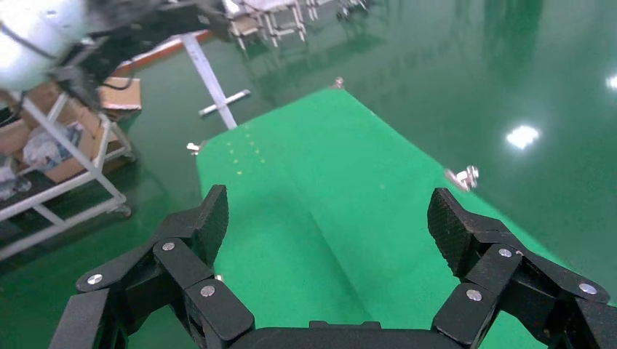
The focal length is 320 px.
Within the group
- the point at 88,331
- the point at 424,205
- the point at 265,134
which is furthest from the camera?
the point at 265,134

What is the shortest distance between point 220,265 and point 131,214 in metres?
1.661

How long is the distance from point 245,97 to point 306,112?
227.0 cm

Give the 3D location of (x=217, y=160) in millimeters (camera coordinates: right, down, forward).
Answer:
(-327, -62, 1111)

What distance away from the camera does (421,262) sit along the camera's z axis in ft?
2.022

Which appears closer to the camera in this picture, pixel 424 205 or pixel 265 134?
pixel 424 205

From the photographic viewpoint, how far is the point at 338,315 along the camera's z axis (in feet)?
1.967

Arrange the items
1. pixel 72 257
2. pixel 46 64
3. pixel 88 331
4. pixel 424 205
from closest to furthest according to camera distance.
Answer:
pixel 88 331 → pixel 46 64 → pixel 424 205 → pixel 72 257

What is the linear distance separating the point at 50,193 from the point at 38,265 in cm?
62.8

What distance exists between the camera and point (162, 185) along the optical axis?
2.239 meters

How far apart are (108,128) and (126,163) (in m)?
0.392

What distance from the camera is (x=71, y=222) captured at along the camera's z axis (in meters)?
2.039

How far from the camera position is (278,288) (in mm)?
683

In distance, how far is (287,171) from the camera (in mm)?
953

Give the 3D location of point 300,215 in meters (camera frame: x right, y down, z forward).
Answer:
(-0.027, 0.096, 0.810)

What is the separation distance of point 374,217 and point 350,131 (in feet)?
1.135

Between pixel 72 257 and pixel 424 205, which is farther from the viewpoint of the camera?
pixel 72 257

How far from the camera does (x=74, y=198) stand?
2.285 m

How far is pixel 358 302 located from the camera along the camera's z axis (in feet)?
1.987

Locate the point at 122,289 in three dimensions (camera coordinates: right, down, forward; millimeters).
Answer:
(-52, 31, 87)

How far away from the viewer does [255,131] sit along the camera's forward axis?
45.98 inches

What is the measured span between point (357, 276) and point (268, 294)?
0.639 ft

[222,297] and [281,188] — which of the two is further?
[281,188]
